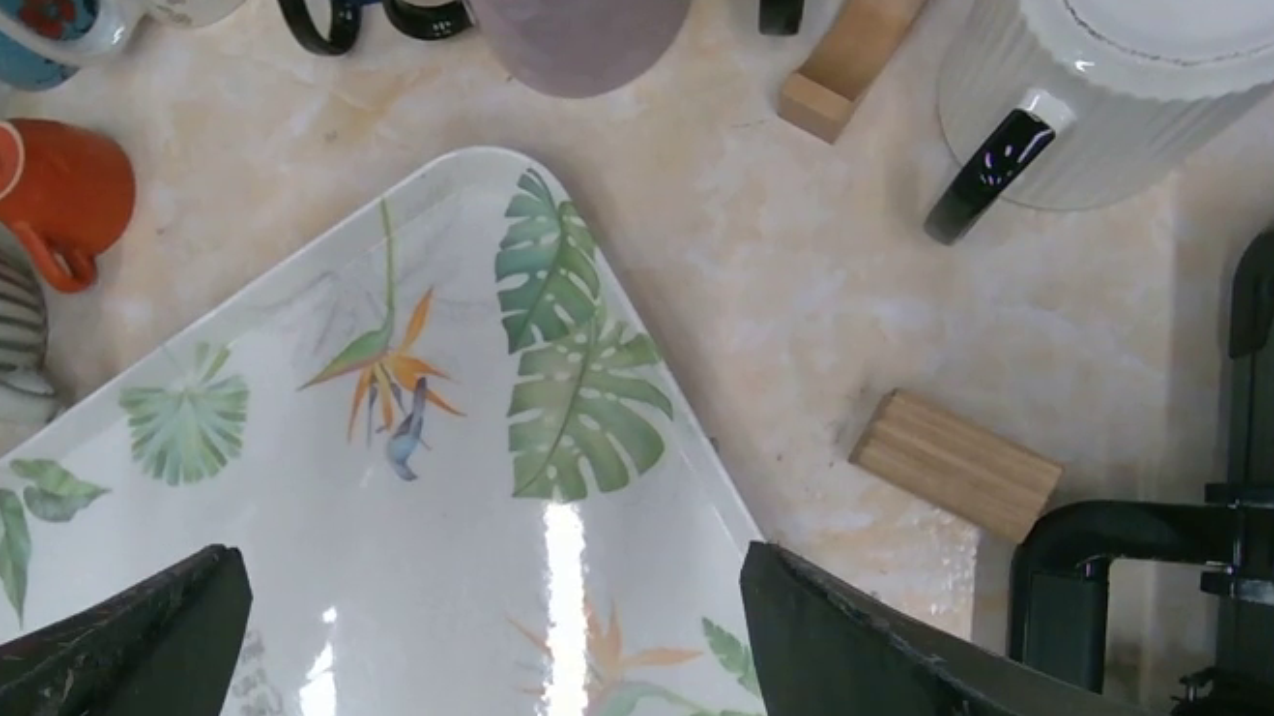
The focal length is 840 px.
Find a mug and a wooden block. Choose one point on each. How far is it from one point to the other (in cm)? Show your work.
Mug: pixel (45, 171), depth ≈ 37.8 cm
Wooden block: pixel (926, 451), depth ≈ 28.5 cm
Offset in the image plane ≈ 37.7 cm
Depth offset = 37.8 − 28.5 = 9.3 cm
Distance = √(offset in the image plane² + depth offset²) = √(37.7² + 9.3²) = 38.8 cm
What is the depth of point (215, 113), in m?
0.405
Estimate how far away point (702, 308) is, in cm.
33.8
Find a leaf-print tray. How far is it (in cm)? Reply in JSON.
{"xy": [408, 426], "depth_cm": 36.6}
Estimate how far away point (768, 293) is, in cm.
33.1
